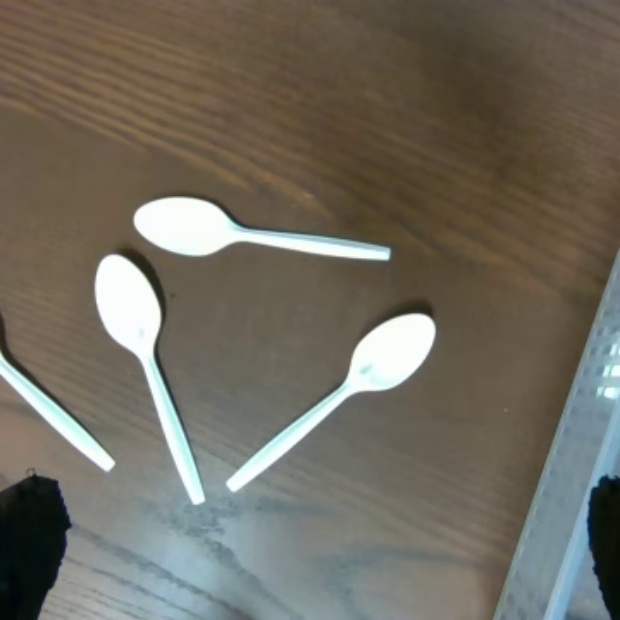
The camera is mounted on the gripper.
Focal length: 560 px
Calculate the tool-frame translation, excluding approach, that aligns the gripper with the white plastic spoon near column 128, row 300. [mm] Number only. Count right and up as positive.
-125, -82
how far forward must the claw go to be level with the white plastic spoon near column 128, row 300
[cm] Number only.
25.8
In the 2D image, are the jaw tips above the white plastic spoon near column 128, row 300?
no
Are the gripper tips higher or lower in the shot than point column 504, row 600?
higher
